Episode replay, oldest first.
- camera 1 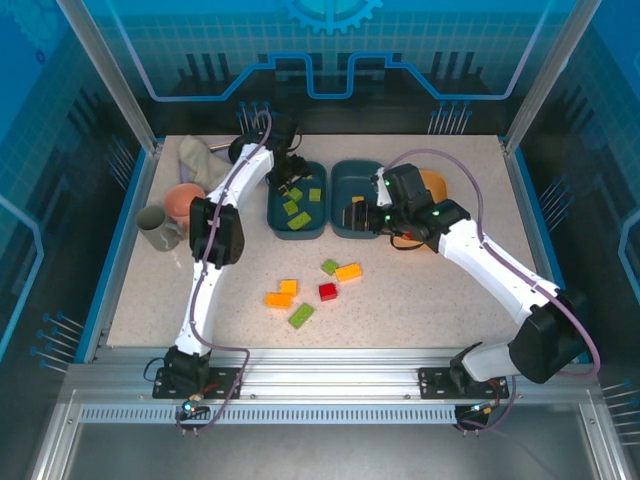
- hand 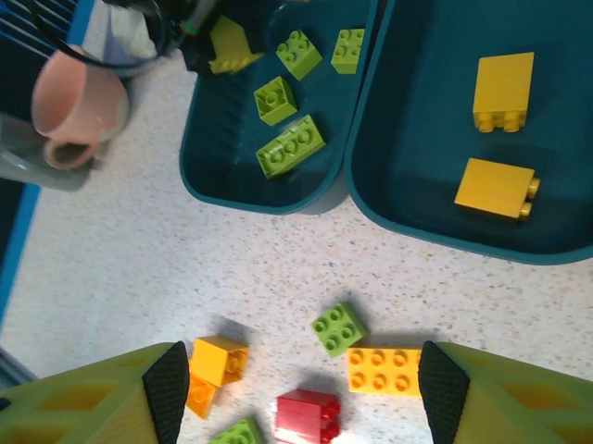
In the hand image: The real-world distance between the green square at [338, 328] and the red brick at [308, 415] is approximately 0.067 meters.
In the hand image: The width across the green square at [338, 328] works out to 0.037 meters.
